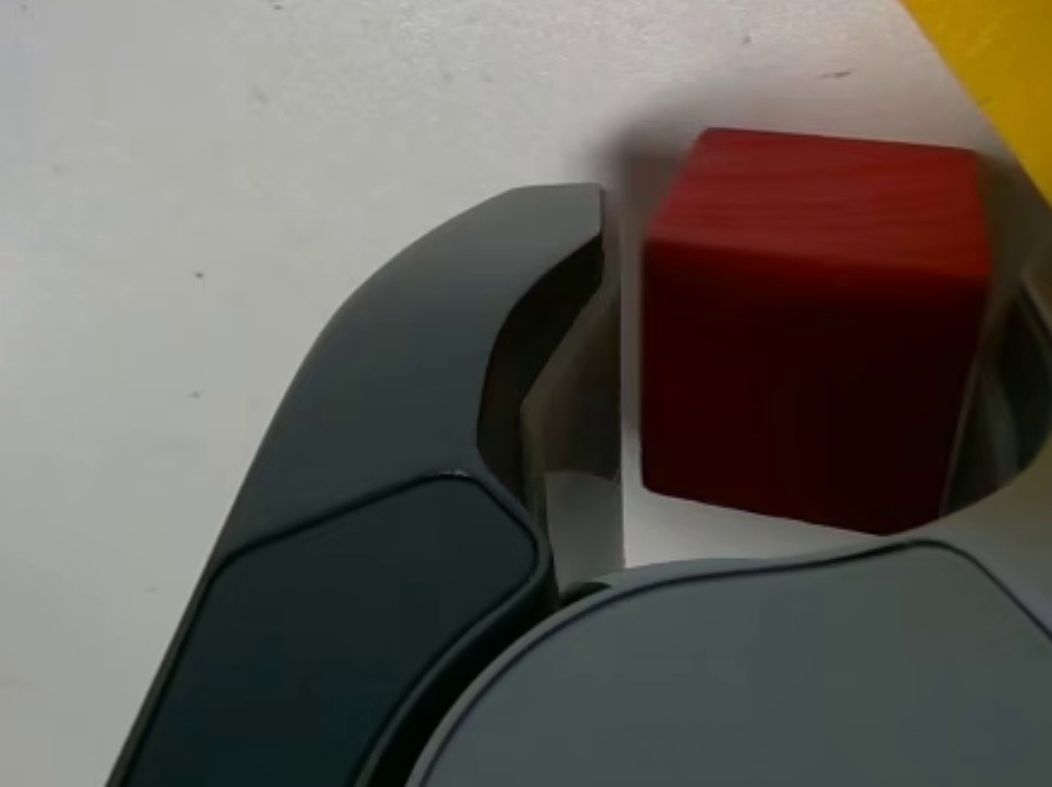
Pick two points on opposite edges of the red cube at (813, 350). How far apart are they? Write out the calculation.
Real size ≈ 5.3 cm
Edge pixels: (784, 516), (851, 141)
Apparent size = √((851 − 784)² + (516 − 141)²) = 381 px
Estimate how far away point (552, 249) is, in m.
0.103
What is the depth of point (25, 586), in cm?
28.0
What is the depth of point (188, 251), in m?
0.188
